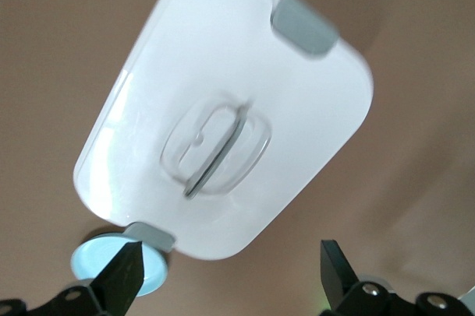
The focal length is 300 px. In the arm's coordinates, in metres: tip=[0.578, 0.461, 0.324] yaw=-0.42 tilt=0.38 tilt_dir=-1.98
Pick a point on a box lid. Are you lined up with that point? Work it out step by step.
Box lid: pixel (226, 104)
Going straight down, the gripper lands at: (237, 114)
Gap right in the image ≈ -0.011 m
Gap up in the image ≈ 0.010 m
Image right, in the arm's axes = (cos(yaw), sin(yaw)) = (cos(-0.42), sin(-0.42)) = (0.913, -0.408)
Image up, in the arm's axes = (-sin(yaw), cos(yaw)) = (0.408, 0.913)
Move = gap right · image right + gap up · image up = -0.011 · (0.913, -0.408) + 0.010 · (0.408, 0.913) = (-0.006, 0.014) m
Goal = tip + move = (0.578, 0.461) + (-0.006, 0.014) = (0.572, 0.475) m
Length of the move = √((-0.006)² + 0.014²) = 0.015 m
Lined up (within 0.02 m)? 0.015 < 0.02, so yes
